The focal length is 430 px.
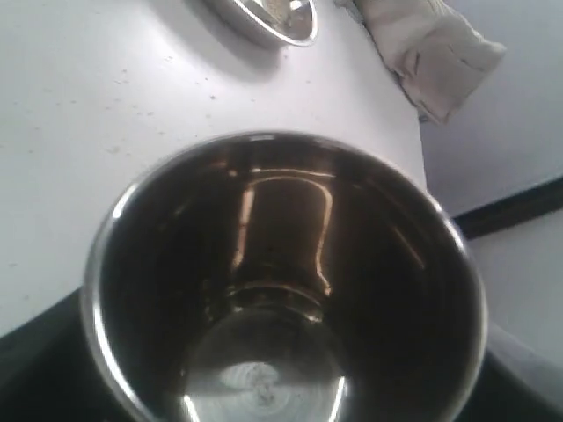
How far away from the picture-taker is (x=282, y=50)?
23.60 inches

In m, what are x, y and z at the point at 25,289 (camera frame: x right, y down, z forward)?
(-0.139, 0.053, 0.239)

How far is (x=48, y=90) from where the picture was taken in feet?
0.991

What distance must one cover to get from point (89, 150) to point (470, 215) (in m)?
1.118

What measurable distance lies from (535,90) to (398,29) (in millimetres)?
624

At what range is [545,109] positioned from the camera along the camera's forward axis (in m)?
1.210

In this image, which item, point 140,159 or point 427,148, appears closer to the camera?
point 140,159

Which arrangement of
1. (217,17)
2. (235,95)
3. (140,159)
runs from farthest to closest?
(217,17)
(235,95)
(140,159)

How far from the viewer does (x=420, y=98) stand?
39.37 inches

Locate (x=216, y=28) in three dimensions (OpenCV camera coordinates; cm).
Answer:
(-7.3, -18.7, 49.7)

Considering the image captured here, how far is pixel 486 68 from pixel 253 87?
686mm

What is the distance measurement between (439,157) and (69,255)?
1305 mm

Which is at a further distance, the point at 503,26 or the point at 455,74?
the point at 503,26

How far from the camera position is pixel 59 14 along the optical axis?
0.338 m

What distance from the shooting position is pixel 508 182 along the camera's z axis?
1164 mm

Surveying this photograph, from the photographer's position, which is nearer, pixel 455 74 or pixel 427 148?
pixel 455 74

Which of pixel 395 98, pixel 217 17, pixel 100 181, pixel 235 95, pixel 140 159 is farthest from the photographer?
pixel 395 98

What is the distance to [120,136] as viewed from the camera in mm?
329

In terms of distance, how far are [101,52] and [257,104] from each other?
183 millimetres

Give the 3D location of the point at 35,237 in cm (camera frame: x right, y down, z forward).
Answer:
(-14.2, 2.6, 25.4)

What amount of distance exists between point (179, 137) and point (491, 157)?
1.116 metres

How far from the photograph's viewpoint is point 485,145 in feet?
4.238

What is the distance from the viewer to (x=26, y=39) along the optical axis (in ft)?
1.007
